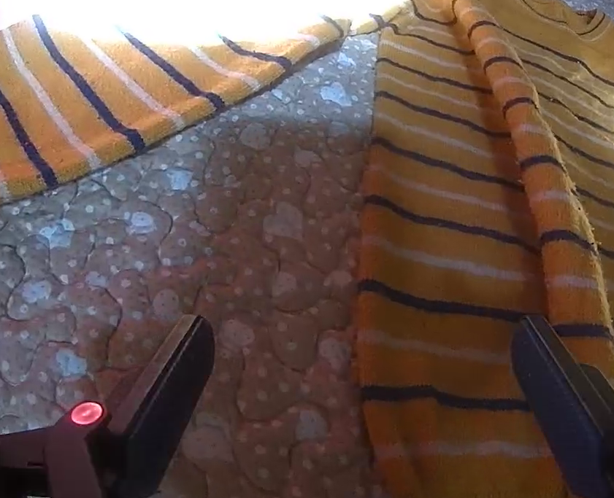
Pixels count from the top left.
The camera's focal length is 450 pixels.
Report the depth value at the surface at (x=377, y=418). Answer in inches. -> 5.6
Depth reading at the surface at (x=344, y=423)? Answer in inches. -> 5.6
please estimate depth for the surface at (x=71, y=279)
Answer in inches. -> 5.8
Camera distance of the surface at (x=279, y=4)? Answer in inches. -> 10.5
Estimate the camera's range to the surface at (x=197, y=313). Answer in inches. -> 6.0
